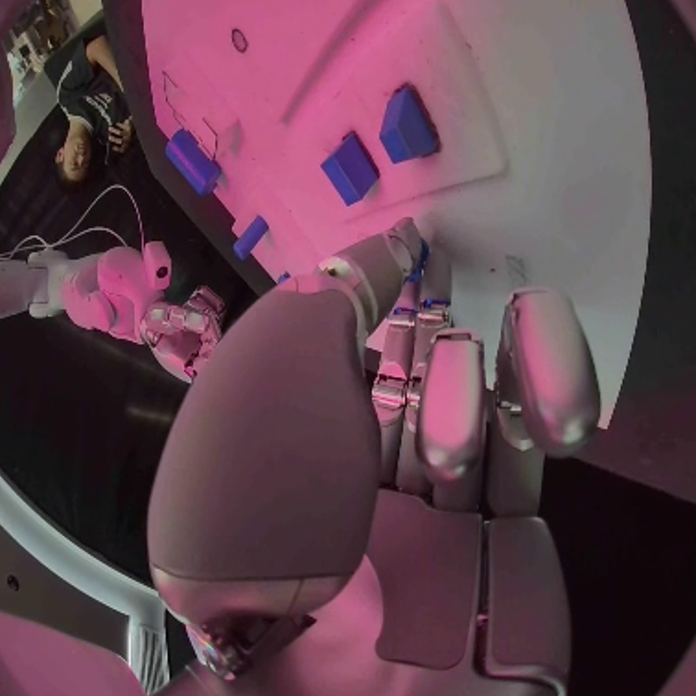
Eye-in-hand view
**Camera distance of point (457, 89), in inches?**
2.4 in.

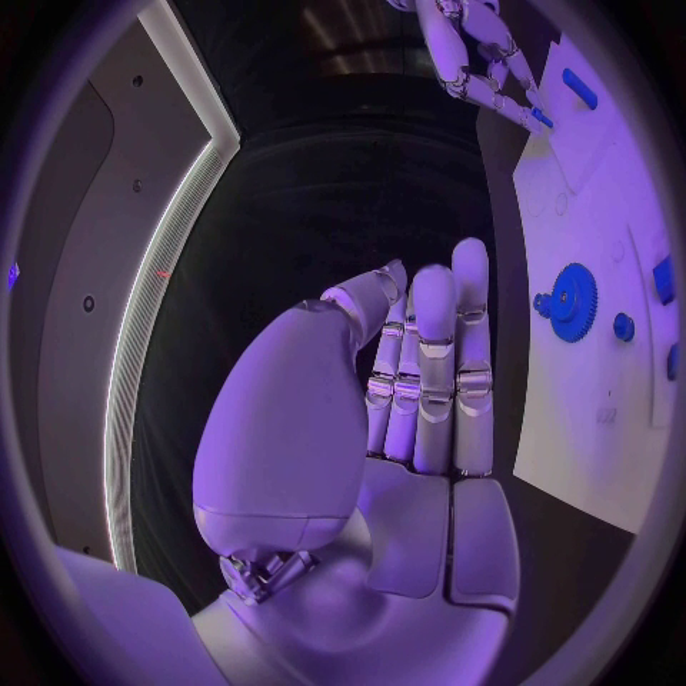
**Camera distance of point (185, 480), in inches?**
24.8 in.

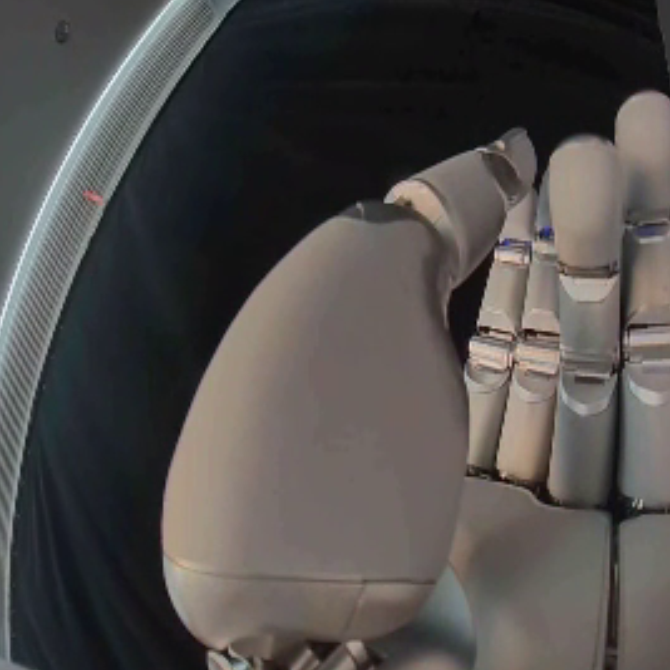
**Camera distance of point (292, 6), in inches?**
42.1 in.

